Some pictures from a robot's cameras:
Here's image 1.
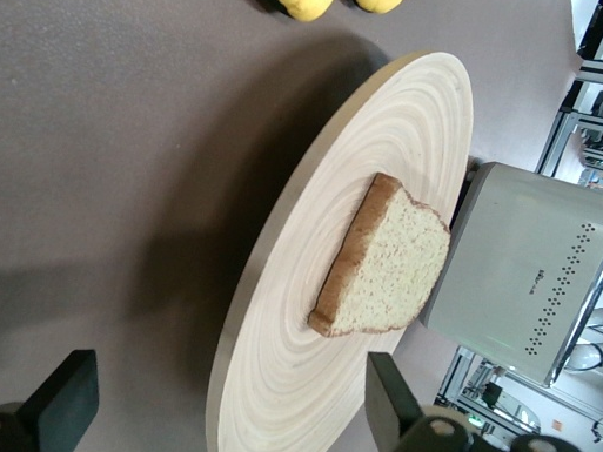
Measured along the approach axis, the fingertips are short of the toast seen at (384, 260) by 16 cm.
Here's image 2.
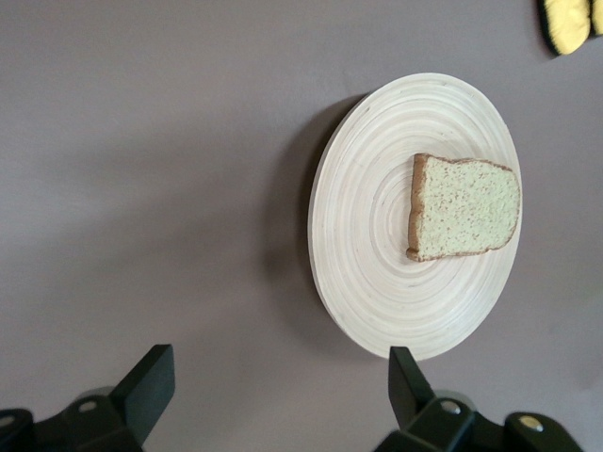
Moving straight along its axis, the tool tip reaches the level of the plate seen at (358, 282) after 21 cm.
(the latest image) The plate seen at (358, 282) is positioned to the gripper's right.
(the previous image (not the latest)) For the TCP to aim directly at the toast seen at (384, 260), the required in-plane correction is 10 cm to the right and 1 cm up.
